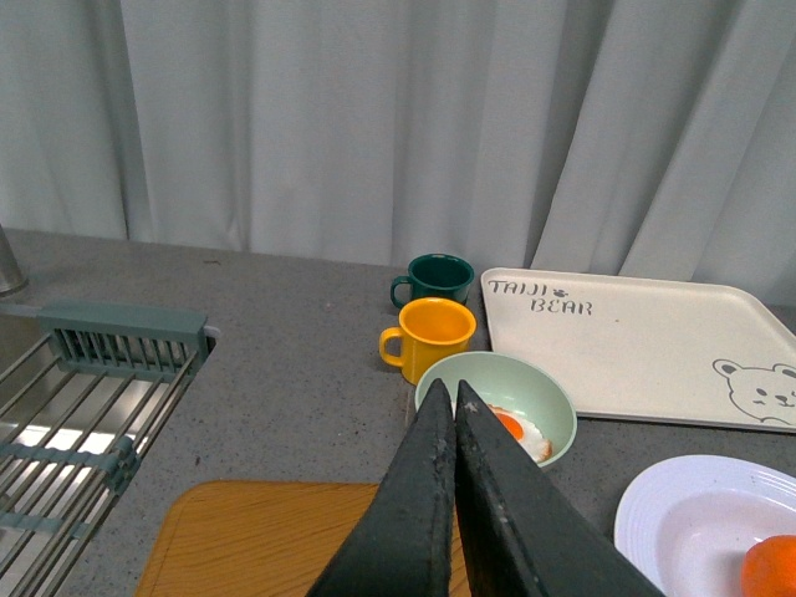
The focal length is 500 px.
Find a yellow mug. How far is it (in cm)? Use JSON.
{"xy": [438, 326], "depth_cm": 52.5}
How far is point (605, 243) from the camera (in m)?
0.679
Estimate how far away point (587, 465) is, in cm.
44.4
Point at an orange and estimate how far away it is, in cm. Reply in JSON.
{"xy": [769, 562], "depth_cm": 32.3}
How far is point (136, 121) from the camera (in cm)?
65.7
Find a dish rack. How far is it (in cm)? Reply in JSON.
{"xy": [92, 392], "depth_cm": 56.1}
